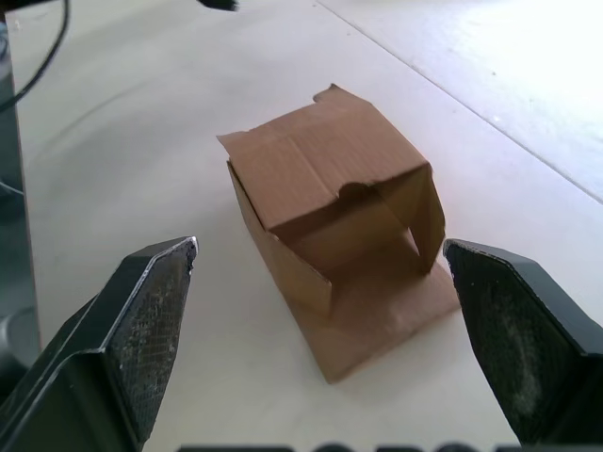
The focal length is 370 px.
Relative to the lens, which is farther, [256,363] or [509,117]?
[509,117]

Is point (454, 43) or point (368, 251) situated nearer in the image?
point (368, 251)

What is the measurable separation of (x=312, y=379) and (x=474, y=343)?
0.123m

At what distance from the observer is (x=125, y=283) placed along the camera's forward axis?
0.067 meters

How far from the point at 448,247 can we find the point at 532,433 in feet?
0.162

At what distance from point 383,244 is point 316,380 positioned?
0.089 m

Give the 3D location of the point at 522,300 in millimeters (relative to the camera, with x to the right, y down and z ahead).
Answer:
(42, 15, 69)

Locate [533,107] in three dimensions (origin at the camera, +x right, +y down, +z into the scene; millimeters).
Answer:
(197, -99, 306)

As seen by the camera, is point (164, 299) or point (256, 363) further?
point (256, 363)

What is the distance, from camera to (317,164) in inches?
7.71

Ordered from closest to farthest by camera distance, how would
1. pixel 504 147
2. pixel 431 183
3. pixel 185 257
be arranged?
pixel 185 257
pixel 431 183
pixel 504 147

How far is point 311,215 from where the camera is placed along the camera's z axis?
0.597ft

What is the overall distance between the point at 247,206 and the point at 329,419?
4.59 inches

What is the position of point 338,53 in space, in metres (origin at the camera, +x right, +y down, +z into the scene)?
(0.039, -0.177, 0.378)

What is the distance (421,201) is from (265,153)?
91 millimetres

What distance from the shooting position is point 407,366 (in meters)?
0.186

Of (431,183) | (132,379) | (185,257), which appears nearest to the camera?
(132,379)

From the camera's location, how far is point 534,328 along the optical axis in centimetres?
6.5

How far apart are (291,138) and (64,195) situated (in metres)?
0.208

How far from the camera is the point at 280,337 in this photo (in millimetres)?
207

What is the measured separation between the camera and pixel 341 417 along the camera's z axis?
179 mm

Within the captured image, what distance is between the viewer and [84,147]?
32.8 cm

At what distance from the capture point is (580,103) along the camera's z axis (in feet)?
0.984
